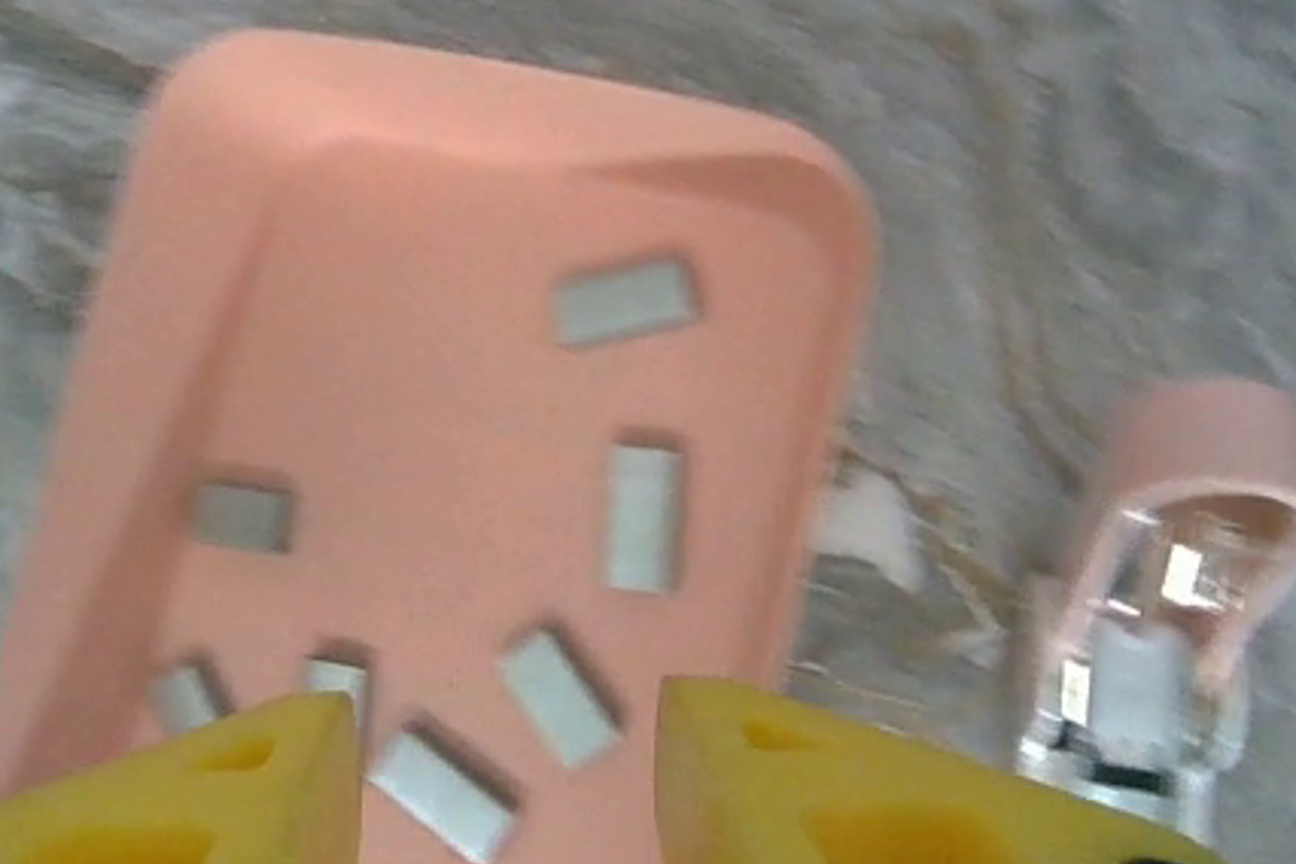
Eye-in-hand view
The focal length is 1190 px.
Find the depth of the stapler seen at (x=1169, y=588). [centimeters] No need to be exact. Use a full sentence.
The distance from the camera to the stapler seen at (x=1169, y=588) is 18 centimeters.
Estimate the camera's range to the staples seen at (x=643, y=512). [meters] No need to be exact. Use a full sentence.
In this image, the depth of the staples seen at (x=643, y=512) is roughly 0.22 meters.
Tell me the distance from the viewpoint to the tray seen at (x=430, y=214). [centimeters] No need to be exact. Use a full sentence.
The z-distance from the camera to the tray seen at (x=430, y=214) is 24 centimeters.
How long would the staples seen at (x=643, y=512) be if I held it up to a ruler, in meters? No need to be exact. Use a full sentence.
From one end to the other, the staples seen at (x=643, y=512) is roughly 0.03 meters.
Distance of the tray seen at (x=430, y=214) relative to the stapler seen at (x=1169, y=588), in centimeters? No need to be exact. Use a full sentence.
In the real scene, the stapler seen at (x=1169, y=588) and the tray seen at (x=430, y=214) are separated by 15 centimeters, point to point.
